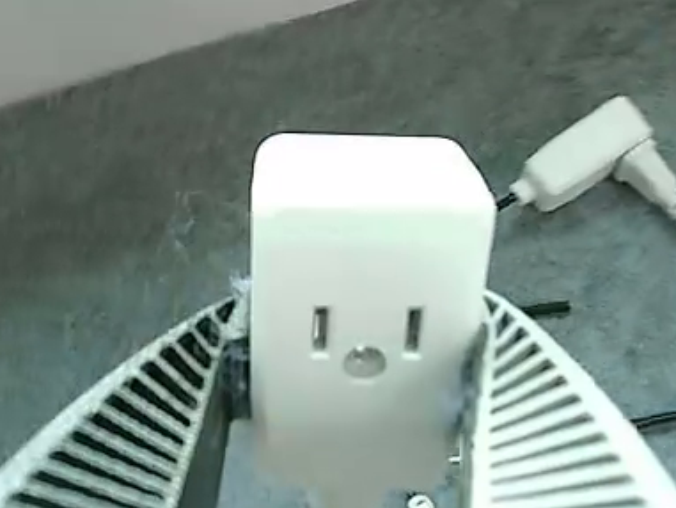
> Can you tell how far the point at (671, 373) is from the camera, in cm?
31.5 centimetres
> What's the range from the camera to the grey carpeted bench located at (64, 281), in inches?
17.1 inches
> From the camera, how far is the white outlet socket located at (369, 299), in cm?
11.2 centimetres
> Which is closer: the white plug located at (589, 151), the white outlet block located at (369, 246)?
the white outlet block
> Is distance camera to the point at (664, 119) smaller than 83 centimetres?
yes
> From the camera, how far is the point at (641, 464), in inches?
3.6 inches
